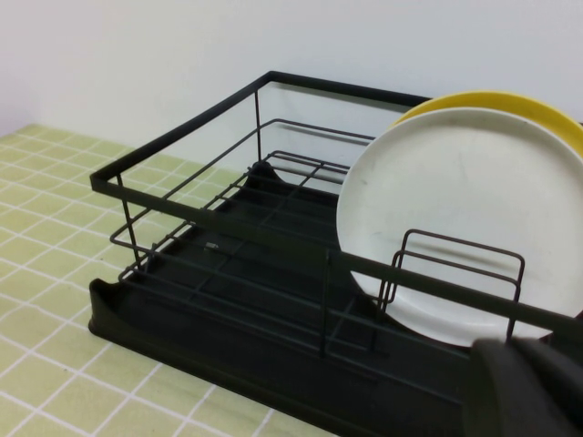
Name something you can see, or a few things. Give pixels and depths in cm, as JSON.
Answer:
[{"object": "rack", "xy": [181, 150], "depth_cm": 68.8}, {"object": "yellow plate", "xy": [510, 100], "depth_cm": 34.2}]

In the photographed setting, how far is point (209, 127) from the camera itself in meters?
0.656

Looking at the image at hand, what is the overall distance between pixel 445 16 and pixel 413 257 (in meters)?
0.218

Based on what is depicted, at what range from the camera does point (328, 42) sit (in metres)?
0.533

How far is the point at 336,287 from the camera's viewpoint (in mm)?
474

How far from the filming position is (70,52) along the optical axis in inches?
26.28

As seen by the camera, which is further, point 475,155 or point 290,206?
point 290,206

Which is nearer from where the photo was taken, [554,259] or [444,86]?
[554,259]

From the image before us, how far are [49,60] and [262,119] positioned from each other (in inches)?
11.38

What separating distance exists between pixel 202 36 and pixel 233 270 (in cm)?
26.2

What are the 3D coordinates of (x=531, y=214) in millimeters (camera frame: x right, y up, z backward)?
(154, 10, -356)

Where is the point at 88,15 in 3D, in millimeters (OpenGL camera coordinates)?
(-227, 242, -630)

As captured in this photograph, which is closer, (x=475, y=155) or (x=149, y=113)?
(x=475, y=155)

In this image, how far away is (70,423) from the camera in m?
0.360

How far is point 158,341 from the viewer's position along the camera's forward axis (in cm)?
40.3

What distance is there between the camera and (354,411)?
1.216ft

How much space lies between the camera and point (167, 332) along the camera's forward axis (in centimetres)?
42.7

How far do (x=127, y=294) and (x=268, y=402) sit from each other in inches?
6.24
